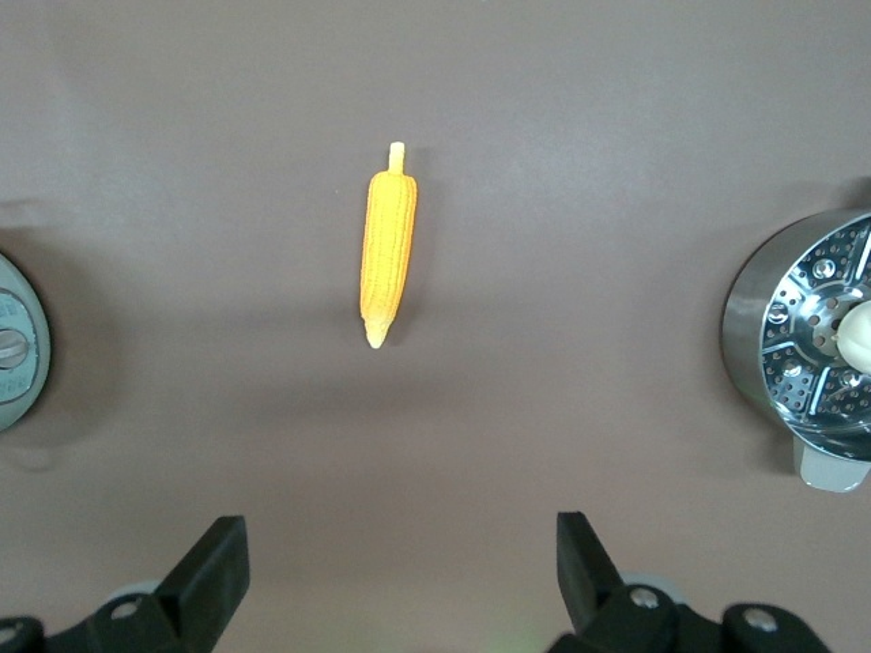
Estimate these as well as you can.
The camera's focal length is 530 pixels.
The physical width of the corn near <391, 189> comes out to 0.047 metres.
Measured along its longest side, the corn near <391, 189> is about 0.210 metres.
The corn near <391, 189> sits 0.516 metres from the camera.
